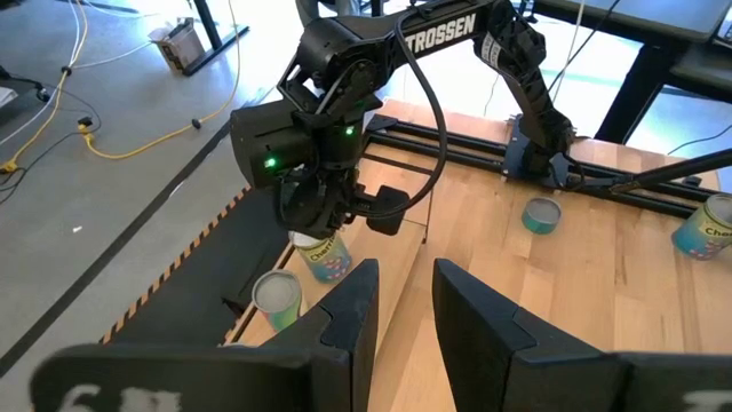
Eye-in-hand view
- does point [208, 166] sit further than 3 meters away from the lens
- Nope.
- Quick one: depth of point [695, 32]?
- Approximately 82.8 centimeters.
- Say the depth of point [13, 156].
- Approximately 227.2 centimeters.
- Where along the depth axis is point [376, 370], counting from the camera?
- Approximately 55.3 centimeters.
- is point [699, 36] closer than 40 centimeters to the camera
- Nope.
